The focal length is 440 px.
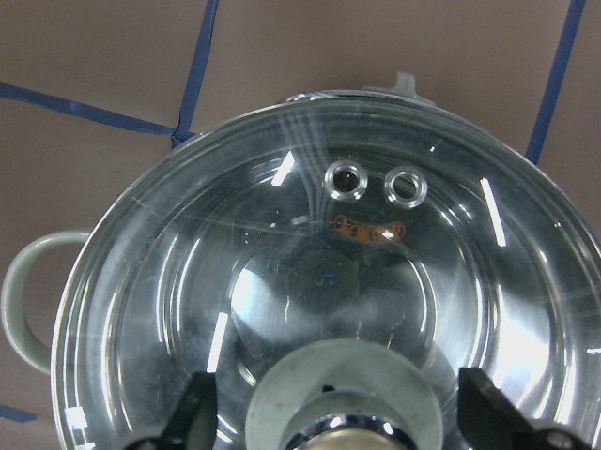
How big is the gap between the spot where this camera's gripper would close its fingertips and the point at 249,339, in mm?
139

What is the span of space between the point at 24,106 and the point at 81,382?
219 millimetres

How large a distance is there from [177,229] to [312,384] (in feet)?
0.320

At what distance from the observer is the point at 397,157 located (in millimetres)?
191

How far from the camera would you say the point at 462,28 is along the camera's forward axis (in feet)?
0.977

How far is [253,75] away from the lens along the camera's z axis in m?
0.304

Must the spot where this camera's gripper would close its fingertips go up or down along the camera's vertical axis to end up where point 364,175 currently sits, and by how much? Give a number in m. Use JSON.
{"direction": "up", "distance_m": 0.081}

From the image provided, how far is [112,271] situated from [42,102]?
192 mm

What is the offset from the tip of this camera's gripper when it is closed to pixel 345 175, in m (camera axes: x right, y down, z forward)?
(0.008, -0.081, 0.043)

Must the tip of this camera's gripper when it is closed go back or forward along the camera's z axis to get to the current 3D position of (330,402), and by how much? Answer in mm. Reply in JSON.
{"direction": "back", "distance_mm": 25}

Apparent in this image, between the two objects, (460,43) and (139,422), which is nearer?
(139,422)

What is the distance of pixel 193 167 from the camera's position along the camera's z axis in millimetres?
178

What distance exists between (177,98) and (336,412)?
0.248m

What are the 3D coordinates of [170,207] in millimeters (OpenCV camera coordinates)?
(-56, -7, 187)

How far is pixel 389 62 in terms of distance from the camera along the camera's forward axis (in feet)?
0.987

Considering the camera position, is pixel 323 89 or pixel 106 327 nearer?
pixel 106 327

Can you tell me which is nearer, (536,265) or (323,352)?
(323,352)

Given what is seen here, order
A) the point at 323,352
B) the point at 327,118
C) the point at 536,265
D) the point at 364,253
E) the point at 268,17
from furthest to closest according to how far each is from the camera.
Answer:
the point at 268,17 > the point at 364,253 > the point at 536,265 > the point at 327,118 > the point at 323,352

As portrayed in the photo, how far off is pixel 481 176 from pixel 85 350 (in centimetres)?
18.5

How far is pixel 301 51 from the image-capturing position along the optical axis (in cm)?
30.2

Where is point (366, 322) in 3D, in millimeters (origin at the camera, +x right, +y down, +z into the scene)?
(43, 65, 290)

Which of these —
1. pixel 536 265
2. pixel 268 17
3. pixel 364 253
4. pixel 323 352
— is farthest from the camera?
pixel 268 17

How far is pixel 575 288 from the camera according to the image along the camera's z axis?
189mm

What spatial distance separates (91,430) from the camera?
190 mm

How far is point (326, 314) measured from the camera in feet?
0.955

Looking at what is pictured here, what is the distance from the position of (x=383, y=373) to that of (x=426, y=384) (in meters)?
0.017

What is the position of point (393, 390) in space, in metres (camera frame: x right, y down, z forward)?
(0.030, 0.055, 0.145)
